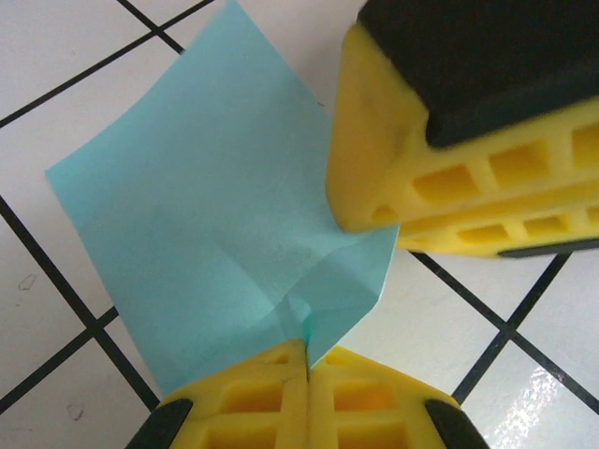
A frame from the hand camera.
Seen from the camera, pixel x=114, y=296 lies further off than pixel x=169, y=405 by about 66 mm.
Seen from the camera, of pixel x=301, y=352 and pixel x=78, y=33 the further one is pixel x=78, y=33.
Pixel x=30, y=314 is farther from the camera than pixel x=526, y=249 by 39 mm.
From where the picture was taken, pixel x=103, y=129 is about 156 mm away.
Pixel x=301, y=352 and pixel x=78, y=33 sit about 188 mm from each other.
